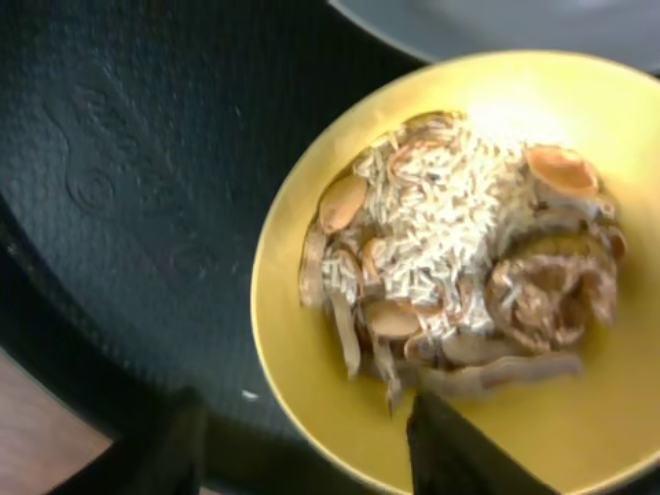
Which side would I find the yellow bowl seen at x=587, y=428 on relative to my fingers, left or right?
right
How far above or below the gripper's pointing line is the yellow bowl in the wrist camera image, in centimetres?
down: 2.6
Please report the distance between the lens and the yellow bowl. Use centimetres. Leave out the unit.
12.3
